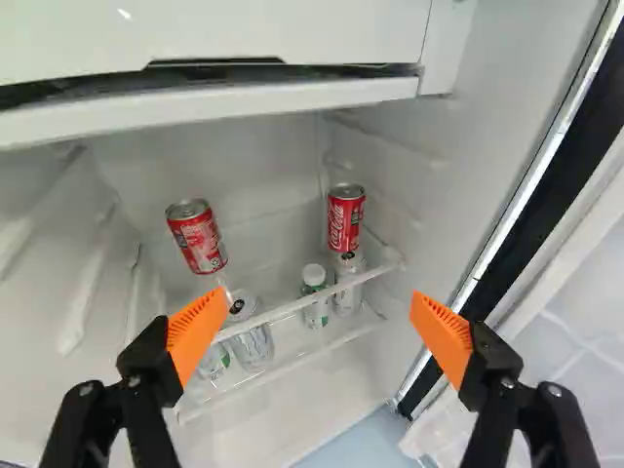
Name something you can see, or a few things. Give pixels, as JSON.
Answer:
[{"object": "shelf rail", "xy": [293, 306]}]

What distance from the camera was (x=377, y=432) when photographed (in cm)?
52.0

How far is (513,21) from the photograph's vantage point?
0.17 meters

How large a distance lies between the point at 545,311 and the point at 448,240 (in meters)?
0.13

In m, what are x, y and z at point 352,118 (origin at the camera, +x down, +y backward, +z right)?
(-0.211, -0.386, 0.049)

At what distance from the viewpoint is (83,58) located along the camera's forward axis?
110 millimetres

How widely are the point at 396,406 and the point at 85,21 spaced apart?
0.73 m

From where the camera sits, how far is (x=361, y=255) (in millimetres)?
413

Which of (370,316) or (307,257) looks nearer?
(370,316)

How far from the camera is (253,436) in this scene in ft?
1.64

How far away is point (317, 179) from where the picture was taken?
52.7 centimetres

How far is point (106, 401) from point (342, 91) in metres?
0.24

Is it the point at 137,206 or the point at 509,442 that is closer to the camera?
the point at 509,442

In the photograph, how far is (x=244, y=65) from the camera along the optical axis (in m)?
0.15

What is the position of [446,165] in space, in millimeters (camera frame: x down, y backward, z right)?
(-92, -266, 141)

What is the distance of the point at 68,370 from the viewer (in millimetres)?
180

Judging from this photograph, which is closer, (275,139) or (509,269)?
(509,269)

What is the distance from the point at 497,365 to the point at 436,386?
0.40 metres
